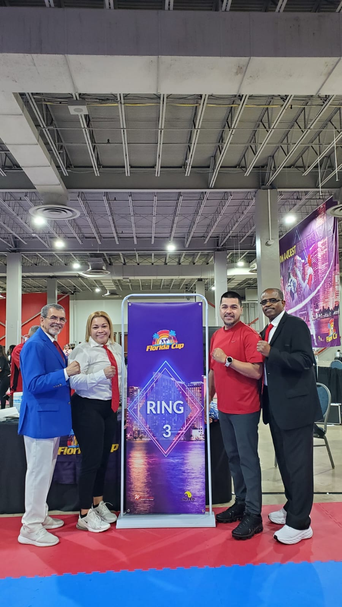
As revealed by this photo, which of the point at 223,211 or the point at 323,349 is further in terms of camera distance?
the point at 323,349

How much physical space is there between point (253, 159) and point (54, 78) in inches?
202

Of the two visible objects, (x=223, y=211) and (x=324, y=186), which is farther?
(x=223, y=211)

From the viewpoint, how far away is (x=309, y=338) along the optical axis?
123 inches

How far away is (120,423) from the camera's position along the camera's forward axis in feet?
12.4

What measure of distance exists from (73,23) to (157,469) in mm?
4822

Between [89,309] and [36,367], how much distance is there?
2390 cm

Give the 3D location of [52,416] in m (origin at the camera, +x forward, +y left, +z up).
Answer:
(3.10, 0.88, -0.85)

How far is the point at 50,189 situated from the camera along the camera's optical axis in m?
8.81

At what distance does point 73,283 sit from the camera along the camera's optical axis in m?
24.2

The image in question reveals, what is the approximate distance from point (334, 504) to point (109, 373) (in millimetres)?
2410

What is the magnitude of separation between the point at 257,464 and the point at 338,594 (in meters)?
0.95

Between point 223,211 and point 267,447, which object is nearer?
point 267,447

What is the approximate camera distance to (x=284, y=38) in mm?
4801

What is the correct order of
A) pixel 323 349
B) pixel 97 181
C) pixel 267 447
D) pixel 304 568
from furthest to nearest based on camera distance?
pixel 323 349 → pixel 97 181 → pixel 267 447 → pixel 304 568

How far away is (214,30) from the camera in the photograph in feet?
15.7

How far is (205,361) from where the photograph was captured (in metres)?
3.59

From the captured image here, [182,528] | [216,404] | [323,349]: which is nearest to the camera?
[182,528]

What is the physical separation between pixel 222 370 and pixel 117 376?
847 mm

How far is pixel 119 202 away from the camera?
11922 mm

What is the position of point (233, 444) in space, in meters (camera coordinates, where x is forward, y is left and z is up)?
(3.34, -0.50, -1.13)

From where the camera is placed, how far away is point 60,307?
133 inches

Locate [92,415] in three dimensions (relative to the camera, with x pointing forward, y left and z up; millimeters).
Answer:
(3230, 606, -869)
